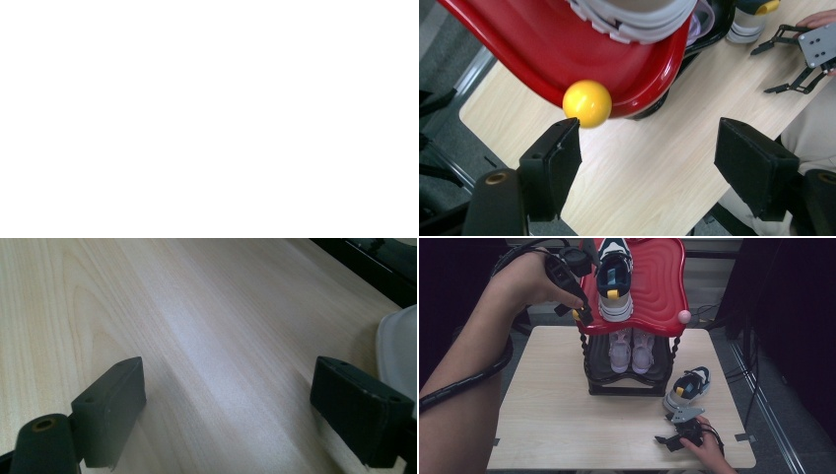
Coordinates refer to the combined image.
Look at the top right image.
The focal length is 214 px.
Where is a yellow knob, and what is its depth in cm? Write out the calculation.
Pixel: (586, 103)
Opposite edges: (567, 89), (607, 117)
Size in the image = √((607 - 567)² + (117 - 89)²) = 49 px
Real size ≈ 3.1 cm
Depth = focal length · real size / size in the image = 214 · 3.1 / 49 = 13.5 cm
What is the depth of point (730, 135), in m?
0.09
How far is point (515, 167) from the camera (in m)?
0.51
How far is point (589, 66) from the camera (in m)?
0.16
